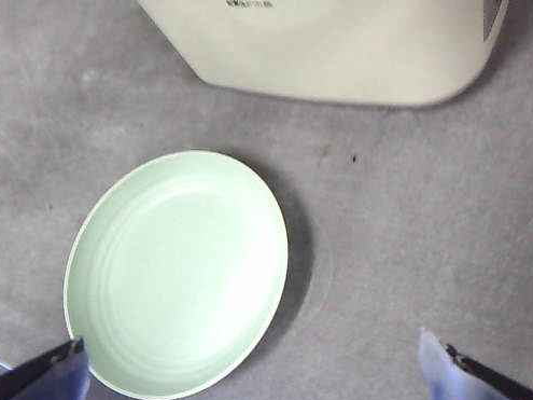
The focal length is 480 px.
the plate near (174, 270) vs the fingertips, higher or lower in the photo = Higher.
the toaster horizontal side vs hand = Right.
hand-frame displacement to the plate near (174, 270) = Left: 6.8 cm; down: 8.0 cm; forward: 25.0 cm.
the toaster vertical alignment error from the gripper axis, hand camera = Up: 8.1 cm.
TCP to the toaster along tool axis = 22.3 cm.
